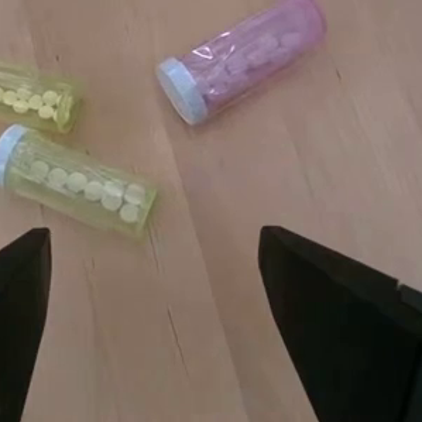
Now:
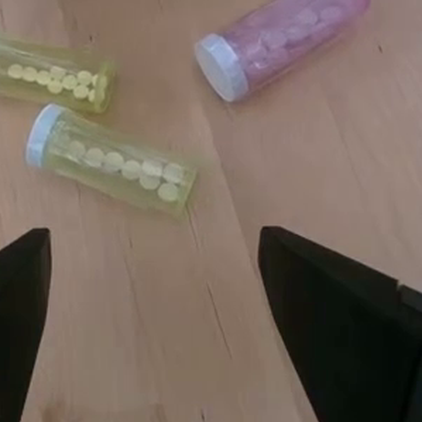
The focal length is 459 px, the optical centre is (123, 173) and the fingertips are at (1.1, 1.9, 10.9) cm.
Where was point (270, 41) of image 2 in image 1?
[231, 66]
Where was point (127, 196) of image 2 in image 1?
[88, 217]
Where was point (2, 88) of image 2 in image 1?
out of view
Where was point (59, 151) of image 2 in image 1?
[22, 172]
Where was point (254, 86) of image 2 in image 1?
[214, 110]
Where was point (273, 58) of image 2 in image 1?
[233, 83]
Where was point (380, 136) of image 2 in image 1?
[337, 159]
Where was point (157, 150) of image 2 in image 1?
[119, 171]
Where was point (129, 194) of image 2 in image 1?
[90, 215]
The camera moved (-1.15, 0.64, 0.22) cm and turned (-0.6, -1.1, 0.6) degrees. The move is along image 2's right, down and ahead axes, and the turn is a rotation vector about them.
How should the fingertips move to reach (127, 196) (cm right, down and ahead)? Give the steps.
Match in image 1: (88, 217)
Lens distortion: small
Without the rotation = (88, 217) rotated by (0.6, 1.1, -0.6) degrees = (97, 212)
Disparity in x = 97 - 127 = -30 px
Pixels from centre = 97 - 123 = -26 px
Depth = (focal length * move right - pixels from centre * move ahead) / disparity = (459 * (-1.15) - (-26) * 0.22) / (-30) = (-527.85 - (-5.72)) / (-30) = -522.13 / (-30) = 17.4 cm
Right of the camera = (x - centre x) * depth / focal length = (127 - 123) * 17.4 / 459 = 0.2 cm
Down from the camera = (y - centre y) * depth / focal length = (196 - 173) * 17.4 / 459 = 0.9 cm
Offset = (right, down, depth) - fingertips = (0.2, 0.9, 17.4) - (1.1, 1.9, 10.9) = (-0.9, -1.0, 6.5) cm
Between the fingers? no
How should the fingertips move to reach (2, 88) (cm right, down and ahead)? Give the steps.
Match in image 1: out of view, so can't triangulate
Depth by eye: about 19.4 cm
Right of the camera = (x - centre x) * depth / focal length = (2 - 123) * 19.4 / 459 = -5.1 cm
Down from the camera = (y - centre y) * depth / focal length = (88 - 173) * 19.4 / 459 = -3.6 cm
Offset = (right, down, depth) - fingertips = (-5.1, -3.6, 19.4) - (1.1, 1.9, 10.9) = (-6.2, -5.5, 8.5) cm
Between the fingers? no
